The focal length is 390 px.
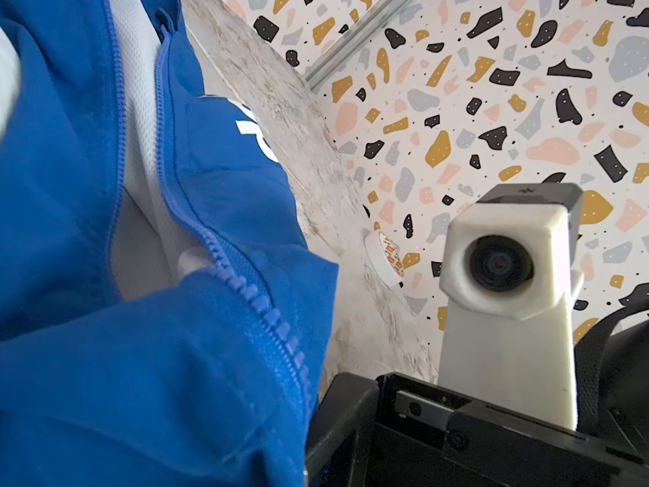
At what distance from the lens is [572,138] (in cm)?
72.2

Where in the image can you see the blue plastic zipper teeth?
(247, 296)

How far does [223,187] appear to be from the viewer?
21.6cm

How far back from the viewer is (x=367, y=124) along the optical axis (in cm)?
85.5

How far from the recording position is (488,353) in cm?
15.6

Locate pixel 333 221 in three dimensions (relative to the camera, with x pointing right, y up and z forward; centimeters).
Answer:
(0.8, 2.6, 56.8)

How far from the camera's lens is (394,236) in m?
0.808

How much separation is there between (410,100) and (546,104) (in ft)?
0.742

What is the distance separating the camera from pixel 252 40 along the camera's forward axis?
0.651m

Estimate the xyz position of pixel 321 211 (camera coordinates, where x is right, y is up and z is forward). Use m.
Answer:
(-0.008, 0.037, 0.548)

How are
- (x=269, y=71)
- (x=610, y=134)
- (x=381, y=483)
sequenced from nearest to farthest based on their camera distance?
1. (x=381, y=483)
2. (x=269, y=71)
3. (x=610, y=134)

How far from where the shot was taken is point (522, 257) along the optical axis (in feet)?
0.435

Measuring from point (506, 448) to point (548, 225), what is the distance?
0.240ft

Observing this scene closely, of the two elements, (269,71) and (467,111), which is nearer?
(269,71)

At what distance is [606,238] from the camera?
2.248 feet

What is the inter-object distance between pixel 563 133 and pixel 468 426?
2.327 ft

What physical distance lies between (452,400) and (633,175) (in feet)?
2.257

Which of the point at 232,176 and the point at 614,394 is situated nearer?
the point at 614,394
